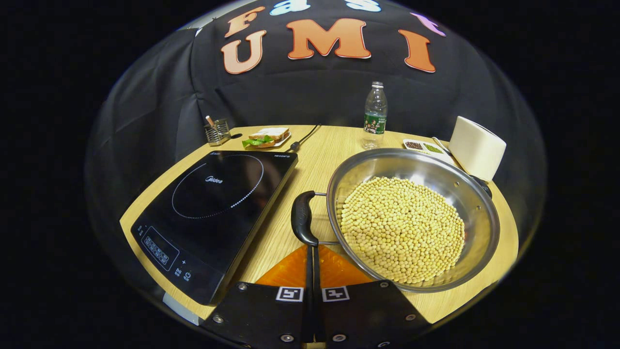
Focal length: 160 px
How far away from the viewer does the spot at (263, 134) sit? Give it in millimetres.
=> 418mm.
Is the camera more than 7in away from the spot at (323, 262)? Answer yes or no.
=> No.
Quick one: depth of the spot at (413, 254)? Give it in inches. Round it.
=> 6in.
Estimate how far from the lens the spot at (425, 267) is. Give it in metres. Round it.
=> 0.13m.
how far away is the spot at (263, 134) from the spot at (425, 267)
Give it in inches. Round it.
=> 20in.
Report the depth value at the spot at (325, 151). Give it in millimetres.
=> 420mm.
